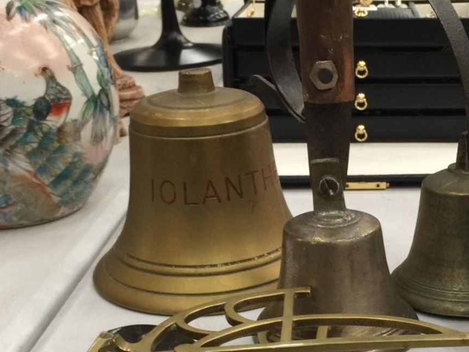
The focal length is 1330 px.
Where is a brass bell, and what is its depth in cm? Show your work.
Location: (196, 201)
Edge pixels: (171, 313), (221, 89)
Apparent size = sqrt((221 - 171)**2 + (313 - 89)**2) = 230 px
Physical size ~ 17.5 cm
Distance from the camera = focal length * physical size / apparent size = 1330 * 17.5 / 230 = 101.2 cm
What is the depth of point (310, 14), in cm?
86.8
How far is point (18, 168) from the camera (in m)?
1.123
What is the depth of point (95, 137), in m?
1.151
